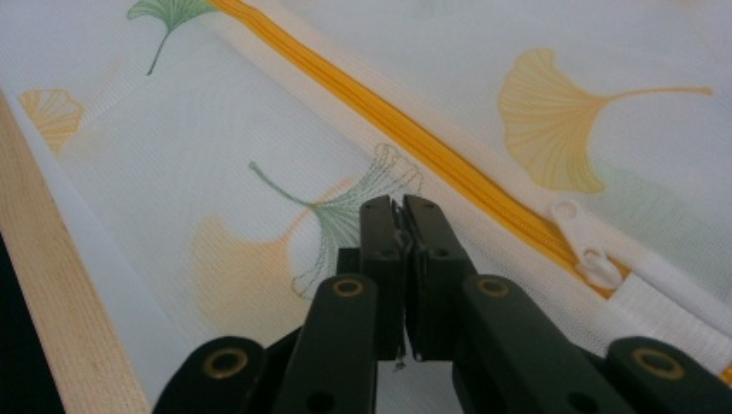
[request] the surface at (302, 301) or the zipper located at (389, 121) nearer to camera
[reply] surface at (302, 301)
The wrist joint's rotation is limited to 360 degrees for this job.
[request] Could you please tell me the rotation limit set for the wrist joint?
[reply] 360 degrees.
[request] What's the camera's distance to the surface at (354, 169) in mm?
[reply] 129
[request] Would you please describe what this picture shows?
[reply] A black gripper is held over a white mesh fabric item with a leaf pattern and a yellow zipper, resting on a light wooden surface.
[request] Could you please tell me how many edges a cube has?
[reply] Twelve edges.
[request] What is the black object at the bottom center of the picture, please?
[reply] A robotic gripper.
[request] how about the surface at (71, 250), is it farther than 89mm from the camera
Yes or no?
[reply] Yes
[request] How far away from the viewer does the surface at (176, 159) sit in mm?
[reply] 141
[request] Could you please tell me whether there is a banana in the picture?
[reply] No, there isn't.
